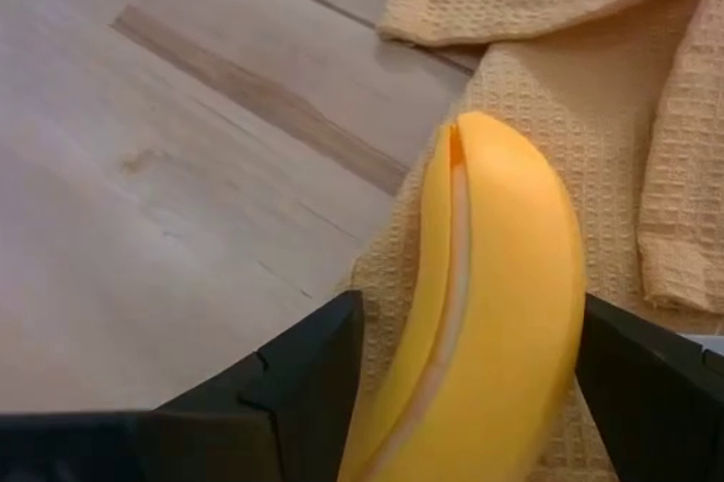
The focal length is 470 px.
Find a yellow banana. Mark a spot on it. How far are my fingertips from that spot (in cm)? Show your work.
Where the fingertips would meet: at (477, 313), depth ~ 10.9 cm
Yellow banana: at (477, 305), depth ~ 8.6 cm
Ahead = object depth - fingertip depth = 8.6 - 10.9 = -2.3 cm
Right of the fingertips ~ -0.2 cm
Down from the fingertips ~ -0.5 cm
Total distance = sqrt(ahead**2 + right**2 + down**2) = sqrt((-2.3)**2 + (-0.2)**2 + (-0.5)**2) = 2.4 cm
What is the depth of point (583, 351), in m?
0.104
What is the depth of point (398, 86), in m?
0.142
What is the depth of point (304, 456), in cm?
7.2
